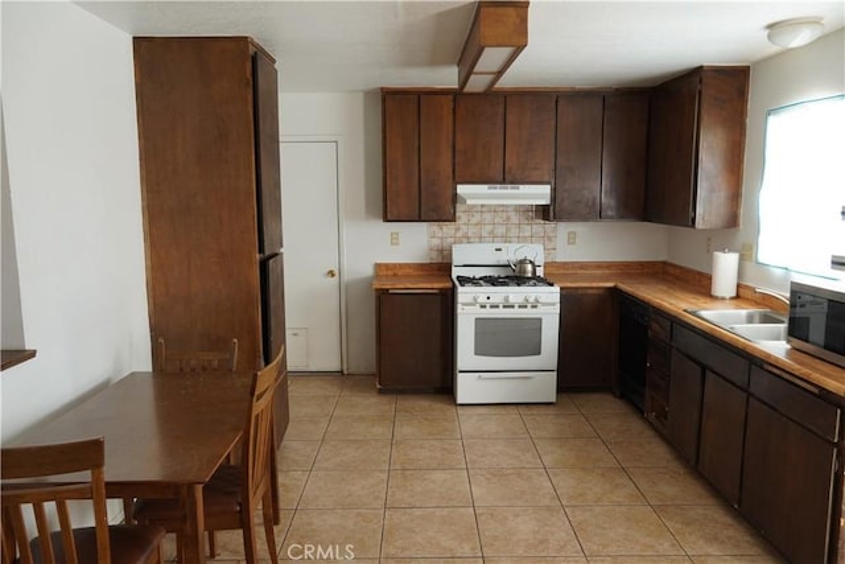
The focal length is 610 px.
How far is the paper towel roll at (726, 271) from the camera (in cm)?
375.8
